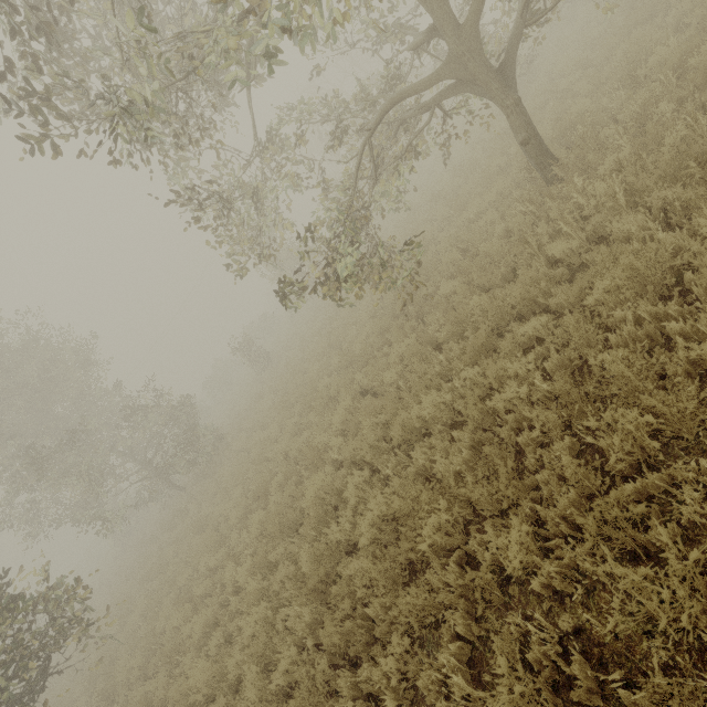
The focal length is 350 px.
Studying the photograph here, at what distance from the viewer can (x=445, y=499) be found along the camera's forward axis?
15.0 ft

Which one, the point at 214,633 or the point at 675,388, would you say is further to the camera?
the point at 214,633

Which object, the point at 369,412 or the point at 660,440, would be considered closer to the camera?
the point at 660,440

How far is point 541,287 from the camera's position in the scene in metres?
5.70

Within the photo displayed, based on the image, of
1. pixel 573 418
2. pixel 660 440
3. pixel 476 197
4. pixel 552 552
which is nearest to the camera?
pixel 660 440

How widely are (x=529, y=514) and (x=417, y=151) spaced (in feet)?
27.5

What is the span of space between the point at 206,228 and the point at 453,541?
7.22 m

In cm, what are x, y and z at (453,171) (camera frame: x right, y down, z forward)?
(429, -780, 1517)

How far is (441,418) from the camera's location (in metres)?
5.94

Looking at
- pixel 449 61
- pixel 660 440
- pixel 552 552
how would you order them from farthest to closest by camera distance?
pixel 449 61 > pixel 552 552 > pixel 660 440

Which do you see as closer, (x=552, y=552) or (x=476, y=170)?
(x=552, y=552)

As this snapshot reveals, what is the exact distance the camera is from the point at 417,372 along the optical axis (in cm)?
709

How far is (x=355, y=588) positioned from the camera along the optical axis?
479cm

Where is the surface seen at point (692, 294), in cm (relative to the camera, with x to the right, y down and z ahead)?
(385, -67, 402)

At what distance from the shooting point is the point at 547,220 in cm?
689

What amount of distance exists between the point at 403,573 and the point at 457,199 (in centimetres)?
1056

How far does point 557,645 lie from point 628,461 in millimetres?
1749

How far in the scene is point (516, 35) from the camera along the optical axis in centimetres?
665

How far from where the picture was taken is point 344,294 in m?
17.9

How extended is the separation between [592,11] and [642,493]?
16.8 m

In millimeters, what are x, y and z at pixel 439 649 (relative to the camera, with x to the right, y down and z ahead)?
(916, 3163, 3783)

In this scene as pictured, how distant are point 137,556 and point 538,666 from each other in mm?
22471

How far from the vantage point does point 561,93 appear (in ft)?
34.1
